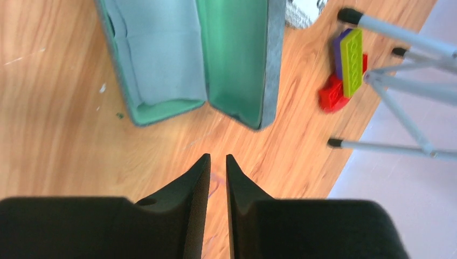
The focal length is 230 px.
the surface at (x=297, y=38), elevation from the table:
0.0 cm.
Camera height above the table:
18.1 cm.
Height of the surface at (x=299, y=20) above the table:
3.2 cm.
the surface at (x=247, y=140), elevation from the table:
0.0 cm.
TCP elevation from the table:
8.3 cm.
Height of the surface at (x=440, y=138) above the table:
12.6 cm.
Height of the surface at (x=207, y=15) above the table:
2.6 cm.
